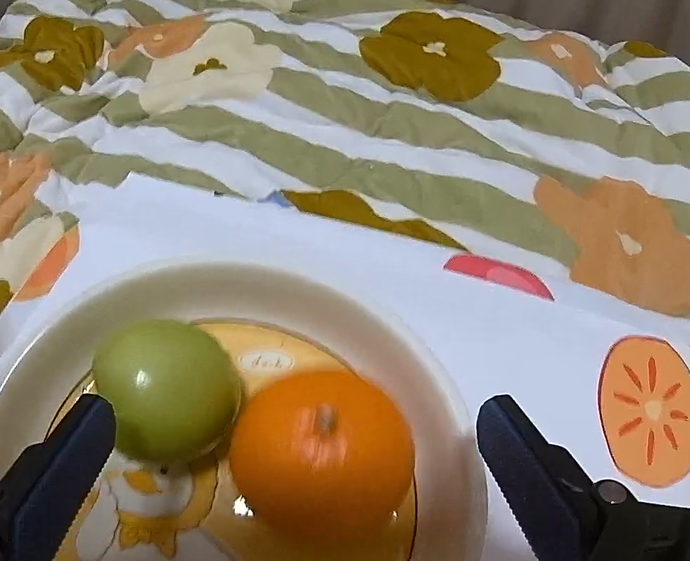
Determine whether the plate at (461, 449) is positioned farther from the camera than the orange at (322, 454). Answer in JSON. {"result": true}
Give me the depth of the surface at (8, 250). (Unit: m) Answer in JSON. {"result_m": 0.445}
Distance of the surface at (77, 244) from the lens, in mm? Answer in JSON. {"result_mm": 222}
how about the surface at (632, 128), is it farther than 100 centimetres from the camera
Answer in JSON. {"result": false}
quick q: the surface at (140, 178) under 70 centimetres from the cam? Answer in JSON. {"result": true}
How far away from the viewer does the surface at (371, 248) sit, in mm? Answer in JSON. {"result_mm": 237}
